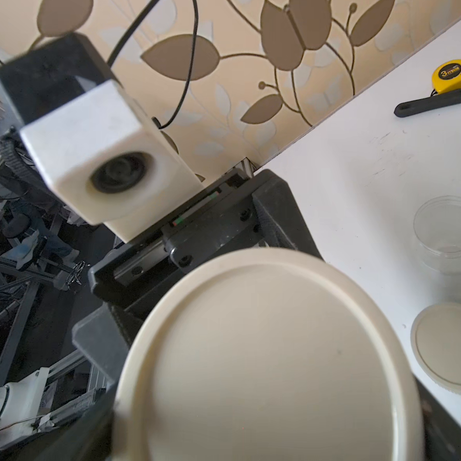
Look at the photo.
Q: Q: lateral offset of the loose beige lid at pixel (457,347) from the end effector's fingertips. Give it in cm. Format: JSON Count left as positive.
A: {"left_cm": -19.4}
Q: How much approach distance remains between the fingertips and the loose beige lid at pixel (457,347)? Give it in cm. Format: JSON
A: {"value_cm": 12.2}
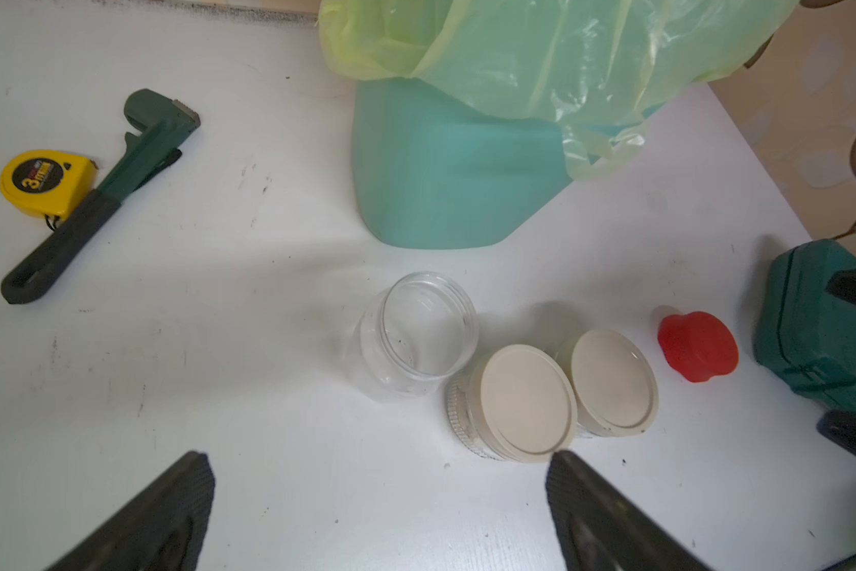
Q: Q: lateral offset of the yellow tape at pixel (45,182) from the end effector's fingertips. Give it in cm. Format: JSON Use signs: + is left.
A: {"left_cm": 28.5}
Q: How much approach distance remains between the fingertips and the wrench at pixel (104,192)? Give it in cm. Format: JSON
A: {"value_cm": 24.4}
